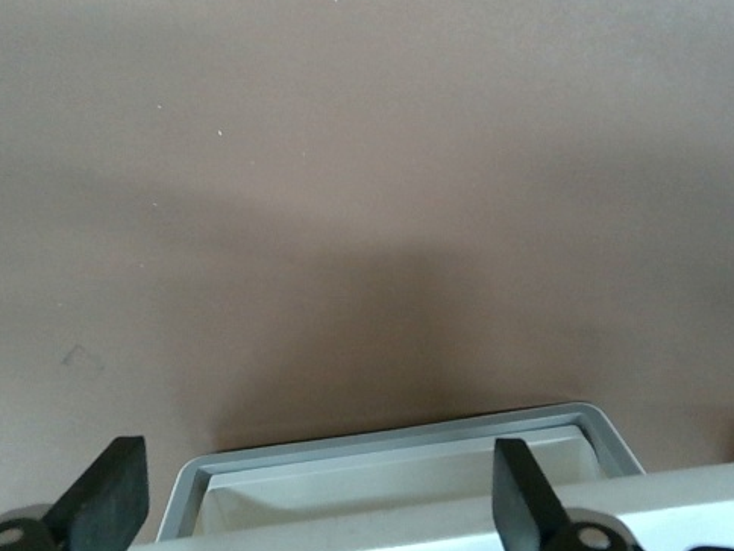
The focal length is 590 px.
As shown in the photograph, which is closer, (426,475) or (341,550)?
(341,550)

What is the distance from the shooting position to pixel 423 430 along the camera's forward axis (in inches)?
15.78

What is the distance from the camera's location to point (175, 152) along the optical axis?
330 mm

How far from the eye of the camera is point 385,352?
1.267 feet

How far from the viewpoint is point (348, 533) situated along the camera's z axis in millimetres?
225

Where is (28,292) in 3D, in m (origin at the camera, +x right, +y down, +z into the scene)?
(-0.214, 0.010, 0.365)

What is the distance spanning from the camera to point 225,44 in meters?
0.306

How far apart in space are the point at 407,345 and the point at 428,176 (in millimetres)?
112

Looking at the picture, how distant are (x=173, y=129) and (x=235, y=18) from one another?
0.070 meters

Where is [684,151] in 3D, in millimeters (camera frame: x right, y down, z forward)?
(181, -71, 333)

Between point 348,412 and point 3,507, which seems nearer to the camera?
point 348,412

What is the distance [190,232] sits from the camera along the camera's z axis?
0.350 metres

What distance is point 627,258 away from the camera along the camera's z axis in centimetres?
36.0

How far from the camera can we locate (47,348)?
382 millimetres

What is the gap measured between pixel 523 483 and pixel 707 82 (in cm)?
28.5

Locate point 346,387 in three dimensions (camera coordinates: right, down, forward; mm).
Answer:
(-14, 75, 397)

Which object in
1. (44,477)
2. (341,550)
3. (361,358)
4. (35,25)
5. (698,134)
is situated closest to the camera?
(341,550)

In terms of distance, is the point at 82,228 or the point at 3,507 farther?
the point at 3,507

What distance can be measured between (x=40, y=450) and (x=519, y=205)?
369mm

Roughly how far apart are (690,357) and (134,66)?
386mm

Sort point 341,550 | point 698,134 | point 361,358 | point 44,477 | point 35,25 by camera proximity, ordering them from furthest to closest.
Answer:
point 44,477
point 361,358
point 698,134
point 35,25
point 341,550

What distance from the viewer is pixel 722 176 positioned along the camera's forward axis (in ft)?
1.115

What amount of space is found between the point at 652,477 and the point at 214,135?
26.9 cm
